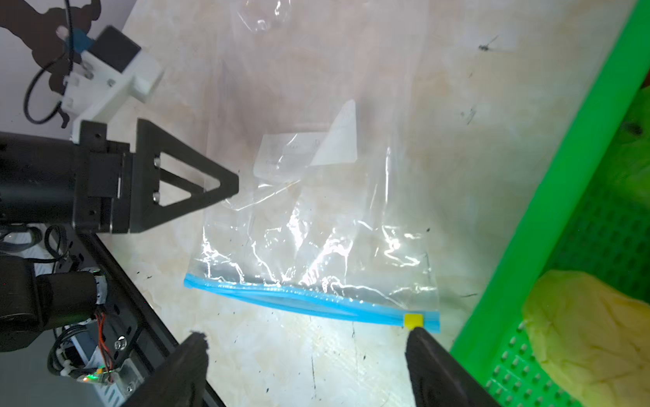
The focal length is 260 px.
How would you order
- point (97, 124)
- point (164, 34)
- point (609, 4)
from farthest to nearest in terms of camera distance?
point (164, 34), point (609, 4), point (97, 124)

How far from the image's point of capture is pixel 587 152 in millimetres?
134

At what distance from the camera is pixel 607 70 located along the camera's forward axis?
0.14 metres

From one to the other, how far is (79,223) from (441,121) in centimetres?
28.1

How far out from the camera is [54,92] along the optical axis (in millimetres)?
436

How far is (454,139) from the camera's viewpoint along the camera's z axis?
0.780ft

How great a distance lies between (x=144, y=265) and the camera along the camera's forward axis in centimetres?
33.6

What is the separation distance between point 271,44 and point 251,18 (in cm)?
5.6

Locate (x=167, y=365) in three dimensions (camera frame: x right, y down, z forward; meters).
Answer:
(-0.046, 0.044, 0.074)

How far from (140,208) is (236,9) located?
0.31 metres

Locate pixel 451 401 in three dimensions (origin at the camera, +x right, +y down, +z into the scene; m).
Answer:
(0.032, 0.048, 0.072)

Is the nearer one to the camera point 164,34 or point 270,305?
point 270,305

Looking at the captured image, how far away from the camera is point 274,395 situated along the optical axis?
261 millimetres

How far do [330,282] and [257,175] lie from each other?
138 mm

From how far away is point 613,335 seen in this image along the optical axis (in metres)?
0.15

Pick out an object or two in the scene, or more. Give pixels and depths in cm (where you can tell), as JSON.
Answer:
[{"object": "little yellow slider", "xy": [413, 320]}, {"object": "zip-top bag", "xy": [319, 222], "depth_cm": 26.7}, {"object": "green basket", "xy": [541, 214]}]

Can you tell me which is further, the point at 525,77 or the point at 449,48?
the point at 449,48

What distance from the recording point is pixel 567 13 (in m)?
0.22
